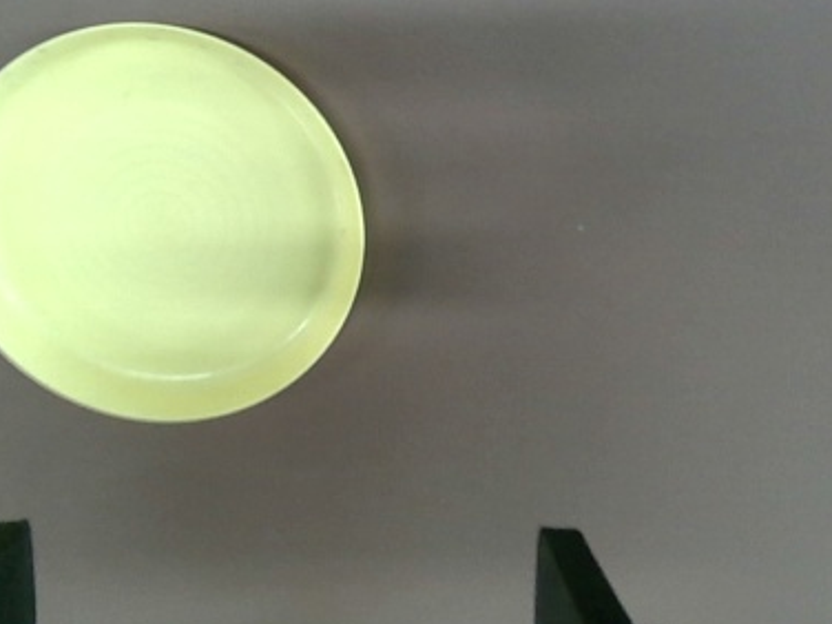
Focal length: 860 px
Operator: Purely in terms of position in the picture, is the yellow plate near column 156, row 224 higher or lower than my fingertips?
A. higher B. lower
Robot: A
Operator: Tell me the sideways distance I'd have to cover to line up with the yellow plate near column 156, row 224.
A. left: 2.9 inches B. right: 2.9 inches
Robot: A
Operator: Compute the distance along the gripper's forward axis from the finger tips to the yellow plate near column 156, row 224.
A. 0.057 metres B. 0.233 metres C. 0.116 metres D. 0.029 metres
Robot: B
